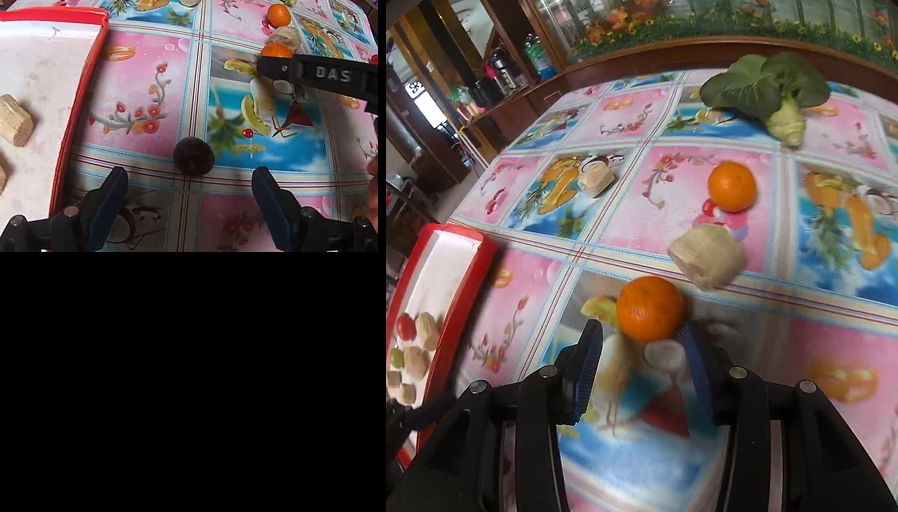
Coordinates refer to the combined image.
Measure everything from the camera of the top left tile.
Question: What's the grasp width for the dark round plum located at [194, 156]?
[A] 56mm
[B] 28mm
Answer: B

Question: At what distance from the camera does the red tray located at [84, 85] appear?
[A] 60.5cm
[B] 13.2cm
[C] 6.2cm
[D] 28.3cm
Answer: B

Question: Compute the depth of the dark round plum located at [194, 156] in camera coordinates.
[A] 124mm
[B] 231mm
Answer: A

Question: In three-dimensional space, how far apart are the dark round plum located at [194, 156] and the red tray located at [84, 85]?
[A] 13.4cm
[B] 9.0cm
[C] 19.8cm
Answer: B

